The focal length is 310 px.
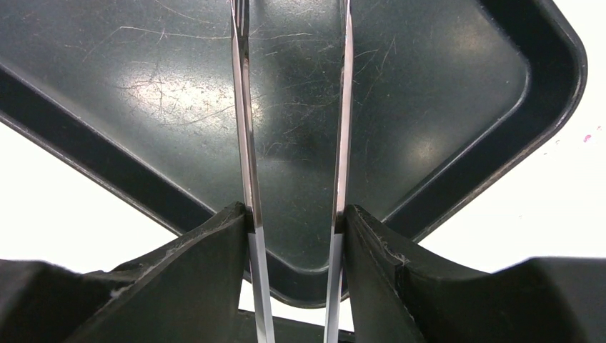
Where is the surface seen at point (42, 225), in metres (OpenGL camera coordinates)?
(-0.203, -0.043, -0.241)

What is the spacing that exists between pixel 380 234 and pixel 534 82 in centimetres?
16.3

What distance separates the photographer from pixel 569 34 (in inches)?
6.10

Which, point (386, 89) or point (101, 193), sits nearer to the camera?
point (386, 89)

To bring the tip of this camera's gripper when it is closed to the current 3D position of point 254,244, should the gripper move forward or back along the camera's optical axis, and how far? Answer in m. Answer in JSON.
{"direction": "back", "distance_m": 0.019}

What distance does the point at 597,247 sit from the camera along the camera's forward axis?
0.239 meters

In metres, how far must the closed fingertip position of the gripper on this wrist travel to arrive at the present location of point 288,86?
0.082

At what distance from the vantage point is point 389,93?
19.2 cm

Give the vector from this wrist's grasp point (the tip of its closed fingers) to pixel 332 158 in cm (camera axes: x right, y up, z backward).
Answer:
(2.5, 2.6, -6.2)

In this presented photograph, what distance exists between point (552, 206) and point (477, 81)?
115 mm

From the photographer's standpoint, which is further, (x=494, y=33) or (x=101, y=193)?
(x=101, y=193)

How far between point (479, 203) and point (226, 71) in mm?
195

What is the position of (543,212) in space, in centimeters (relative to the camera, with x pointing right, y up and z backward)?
(17.8, -3.0, -22.4)

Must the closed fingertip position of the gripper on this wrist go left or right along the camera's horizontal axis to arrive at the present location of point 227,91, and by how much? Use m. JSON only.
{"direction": "left", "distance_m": 0.043}

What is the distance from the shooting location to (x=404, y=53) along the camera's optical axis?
0.182 m

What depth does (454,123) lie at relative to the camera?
199mm

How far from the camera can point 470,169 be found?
20.0 centimetres

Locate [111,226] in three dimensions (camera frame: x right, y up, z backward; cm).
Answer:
(-14.8, -4.4, -24.0)

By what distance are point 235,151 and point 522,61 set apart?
186mm

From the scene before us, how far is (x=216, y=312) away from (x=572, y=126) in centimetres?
23.8

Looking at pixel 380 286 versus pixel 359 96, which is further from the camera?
pixel 359 96

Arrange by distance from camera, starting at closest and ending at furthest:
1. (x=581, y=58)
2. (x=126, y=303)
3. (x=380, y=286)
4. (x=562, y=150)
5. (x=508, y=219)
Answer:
(x=126, y=303), (x=380, y=286), (x=581, y=58), (x=562, y=150), (x=508, y=219)

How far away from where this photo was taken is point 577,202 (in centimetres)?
22.0

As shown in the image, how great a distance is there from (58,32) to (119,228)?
140mm

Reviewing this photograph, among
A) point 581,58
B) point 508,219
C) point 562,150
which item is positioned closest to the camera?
point 581,58

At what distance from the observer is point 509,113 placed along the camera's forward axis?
0.639 ft

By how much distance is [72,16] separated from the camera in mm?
177
